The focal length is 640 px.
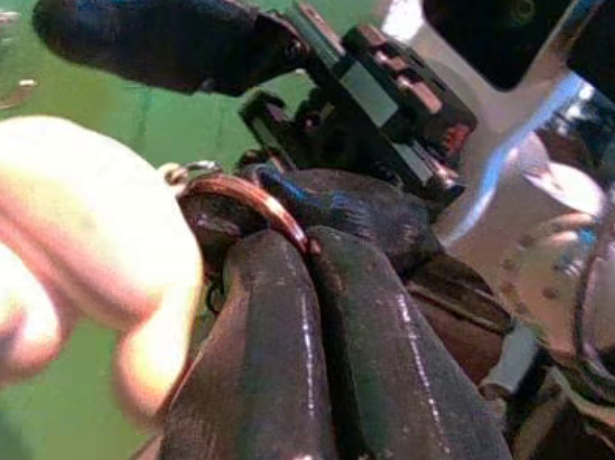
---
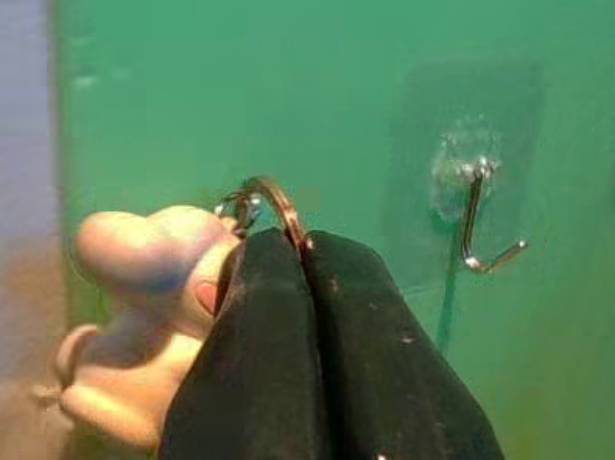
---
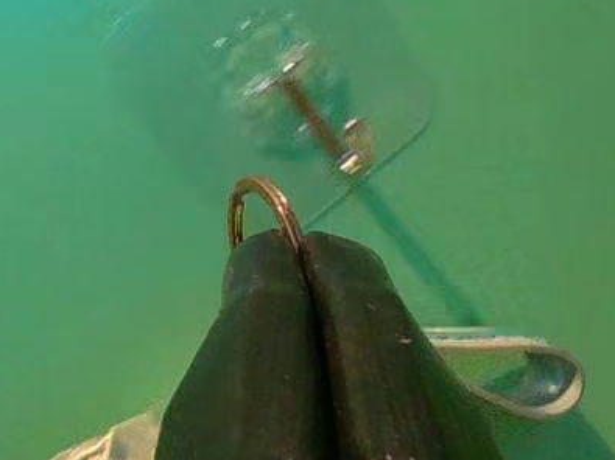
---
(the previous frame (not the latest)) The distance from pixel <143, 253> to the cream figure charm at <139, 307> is 1.2 cm.
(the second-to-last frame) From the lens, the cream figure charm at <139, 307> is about 11.4 cm away.
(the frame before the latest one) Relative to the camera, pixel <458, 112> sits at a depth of 17.4 cm.
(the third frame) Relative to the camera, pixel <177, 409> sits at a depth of 6.7 cm.
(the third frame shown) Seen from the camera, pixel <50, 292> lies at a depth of 13.3 cm.
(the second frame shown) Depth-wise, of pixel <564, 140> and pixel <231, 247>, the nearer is pixel <231, 247>.
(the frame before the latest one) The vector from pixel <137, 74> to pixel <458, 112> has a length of 9.2 cm.
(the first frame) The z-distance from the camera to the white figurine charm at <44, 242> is 9.0 cm.
